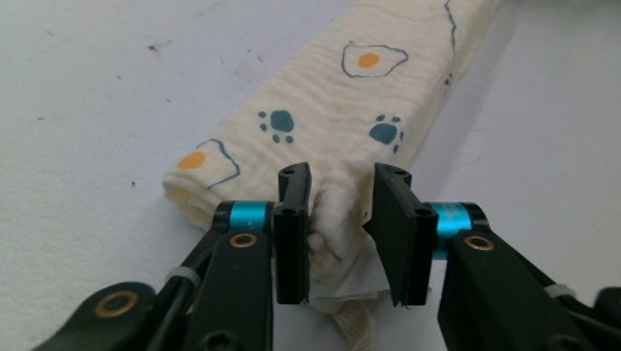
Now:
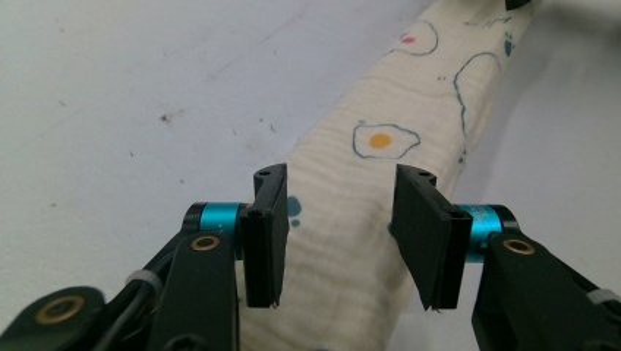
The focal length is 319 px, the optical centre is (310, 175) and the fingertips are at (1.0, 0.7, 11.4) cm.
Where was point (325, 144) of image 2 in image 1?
[315, 60]
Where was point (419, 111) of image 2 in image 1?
[409, 32]
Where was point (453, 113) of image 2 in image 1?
[443, 31]
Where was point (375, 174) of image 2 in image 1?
[361, 94]
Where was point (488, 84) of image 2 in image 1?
[480, 6]
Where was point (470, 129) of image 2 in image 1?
[460, 47]
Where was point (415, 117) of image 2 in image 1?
[404, 37]
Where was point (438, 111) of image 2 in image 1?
[428, 30]
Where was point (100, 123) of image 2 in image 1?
[88, 51]
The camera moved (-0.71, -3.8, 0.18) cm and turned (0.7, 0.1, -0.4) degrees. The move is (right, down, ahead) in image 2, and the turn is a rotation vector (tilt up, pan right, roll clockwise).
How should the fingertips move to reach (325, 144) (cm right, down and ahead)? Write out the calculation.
In image 1: (315, 60)
Lens distortion: small
Without the rotation = (315, 60) rotated by (-0.7, -0.1, 0.4) degrees = (315, 64)
Shift in y = 64 - 144 = -80 px
Pixels from centre = 64 - 175 = -111 px
Depth = (focal length * move down - pixels from centre * move ahead) / shift = (319 * (-3.8) - (-111) * 0.18) / (-80) = (-1212.2 - (-19.98)) / (-80) = -1192.22 / (-80) = 14.9 cm
Right of the camera = (x - centre x) * depth / focal length = (325 - 310) * 14.9 / 319 = 0.7 cm
Down from the camera = (y - centre y) * depth / focal length = (144 - 175) * 14.9 / 319 = -1.4 cm
From the fingertips = (right, down, depth) - fingertips = (0.7, -1.4, 14.9) - (1.0, 0.7, 11.4) = (-0.3, -2.1, 3.5) cm
Between the fingers? no
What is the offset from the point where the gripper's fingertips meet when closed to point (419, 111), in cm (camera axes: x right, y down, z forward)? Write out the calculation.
In image 1: (409, 32)
Lens distortion: small
Without the rotation = (409, 32) rotated by (-0.7, -0.1, 0.4) degrees = (409, 37)
Shift in y = 37 - 111 = -74 px
Pixels from centre = 37 - 175 = -138 px
Depth = (focal length * move down - pixels from centre * move ahead) / shift = (319 * (-3.8) - (-138) * 0.18) / (-74) = (-1212.2 - (-24.84)) / (-74) = -1187.36 / (-74) = 16.0 cm
Right of the camera = (x - centre x) * depth / focal length = (419 - 310) * 16.0 / 319 = 5.5 cm
Down from the camera = (y - centre y) * depth / focal length = (111 - 175) * 16.0 / 319 = -3.2 cm
From the fingertips = (right, down, depth) - fingertips = (5.5, -3.2, 16.0) - (1.0, 0.7, 11.4) = (4.5, -3.9, 4.6) cm
Between the fingers? no
